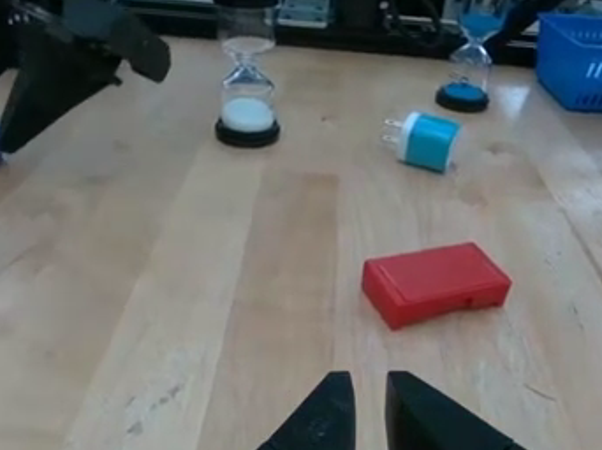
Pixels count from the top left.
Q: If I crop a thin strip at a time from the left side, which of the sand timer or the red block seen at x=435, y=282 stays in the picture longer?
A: the red block
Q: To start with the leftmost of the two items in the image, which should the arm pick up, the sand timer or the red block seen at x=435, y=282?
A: the sand timer
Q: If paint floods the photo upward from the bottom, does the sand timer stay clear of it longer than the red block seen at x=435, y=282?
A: yes
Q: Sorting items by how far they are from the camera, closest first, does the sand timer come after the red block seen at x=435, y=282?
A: yes
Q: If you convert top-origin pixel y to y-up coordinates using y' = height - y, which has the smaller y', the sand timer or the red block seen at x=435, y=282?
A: the red block
